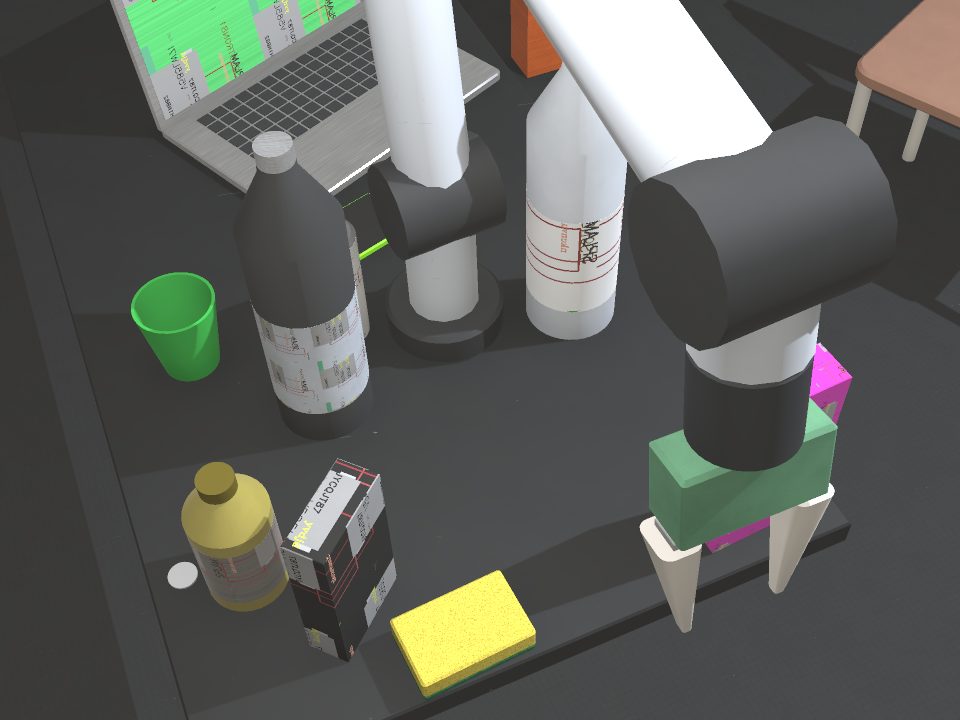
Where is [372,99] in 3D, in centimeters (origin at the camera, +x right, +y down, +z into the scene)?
(-12.6, -30.4, 137.4)

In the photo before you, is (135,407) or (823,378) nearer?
(823,378)

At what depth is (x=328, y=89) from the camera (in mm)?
1388

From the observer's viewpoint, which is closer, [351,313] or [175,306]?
[351,313]

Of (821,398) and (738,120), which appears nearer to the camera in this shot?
(738,120)

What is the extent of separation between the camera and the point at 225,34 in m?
1.356

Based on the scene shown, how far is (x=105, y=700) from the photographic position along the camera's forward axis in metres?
1.867

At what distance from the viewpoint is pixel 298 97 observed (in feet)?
4.523

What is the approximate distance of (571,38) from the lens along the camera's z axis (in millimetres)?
610

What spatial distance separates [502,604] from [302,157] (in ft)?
1.982

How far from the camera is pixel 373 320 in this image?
1.168 m

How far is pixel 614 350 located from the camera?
113.5 cm

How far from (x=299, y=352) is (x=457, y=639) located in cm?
26.8

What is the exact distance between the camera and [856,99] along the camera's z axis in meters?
2.151

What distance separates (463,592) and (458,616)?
0.021 metres

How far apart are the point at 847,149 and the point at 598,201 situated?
46.9 cm

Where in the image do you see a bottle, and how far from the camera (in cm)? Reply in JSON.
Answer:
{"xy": [571, 213], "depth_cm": 101.7}

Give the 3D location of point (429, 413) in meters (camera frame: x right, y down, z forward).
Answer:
(-0.047, 0.050, 1.092)

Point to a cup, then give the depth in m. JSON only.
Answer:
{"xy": [176, 312], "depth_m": 1.129}
